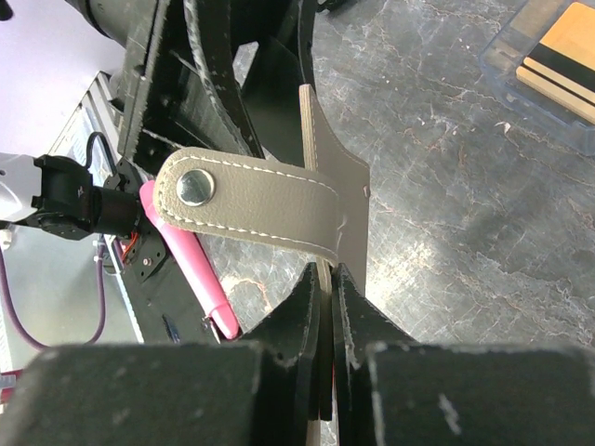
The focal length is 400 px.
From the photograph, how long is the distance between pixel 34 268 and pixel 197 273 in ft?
1.50

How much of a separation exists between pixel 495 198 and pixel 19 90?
0.77 meters

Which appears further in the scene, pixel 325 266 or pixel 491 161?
pixel 491 161

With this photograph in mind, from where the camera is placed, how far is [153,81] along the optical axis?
0.17 meters

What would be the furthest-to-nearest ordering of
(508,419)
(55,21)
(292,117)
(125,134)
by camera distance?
(55,21), (292,117), (125,134), (508,419)

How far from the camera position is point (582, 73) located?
27.1 centimetres

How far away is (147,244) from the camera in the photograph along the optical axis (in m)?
0.56

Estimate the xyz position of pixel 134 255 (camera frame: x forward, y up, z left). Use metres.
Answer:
(0.577, -0.046, 0.225)

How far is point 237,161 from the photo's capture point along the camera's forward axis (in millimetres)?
104

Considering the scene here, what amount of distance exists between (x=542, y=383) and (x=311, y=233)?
79 mm

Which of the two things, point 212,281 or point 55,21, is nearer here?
point 212,281

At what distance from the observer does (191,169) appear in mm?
102

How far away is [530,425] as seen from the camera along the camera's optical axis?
28mm

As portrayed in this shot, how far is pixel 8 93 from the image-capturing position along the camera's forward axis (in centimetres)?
70.5

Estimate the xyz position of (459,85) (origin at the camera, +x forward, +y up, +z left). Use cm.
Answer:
(33.9, 12.0, -14.2)

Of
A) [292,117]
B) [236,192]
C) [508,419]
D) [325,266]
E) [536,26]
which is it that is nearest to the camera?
[508,419]

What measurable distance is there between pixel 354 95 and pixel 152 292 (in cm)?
36.2

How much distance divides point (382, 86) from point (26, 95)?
0.64 m

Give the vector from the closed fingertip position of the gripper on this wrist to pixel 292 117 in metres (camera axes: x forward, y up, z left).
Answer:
(0.075, 0.076, 0.014)

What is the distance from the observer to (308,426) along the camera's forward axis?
0.06 meters

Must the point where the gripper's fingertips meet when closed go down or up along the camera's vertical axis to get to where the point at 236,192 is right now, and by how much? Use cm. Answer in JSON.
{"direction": "up", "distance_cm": 2.5}

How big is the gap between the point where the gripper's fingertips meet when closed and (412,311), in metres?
0.21

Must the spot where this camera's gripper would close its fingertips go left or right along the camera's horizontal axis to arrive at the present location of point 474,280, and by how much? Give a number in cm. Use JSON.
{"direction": "right", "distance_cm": 12.9}

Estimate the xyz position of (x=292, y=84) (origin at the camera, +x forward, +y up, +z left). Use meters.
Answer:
(0.216, 0.075, 0.002)

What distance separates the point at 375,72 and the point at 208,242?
277 millimetres

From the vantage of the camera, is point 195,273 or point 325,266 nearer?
point 325,266

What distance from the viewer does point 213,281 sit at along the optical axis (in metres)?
0.48
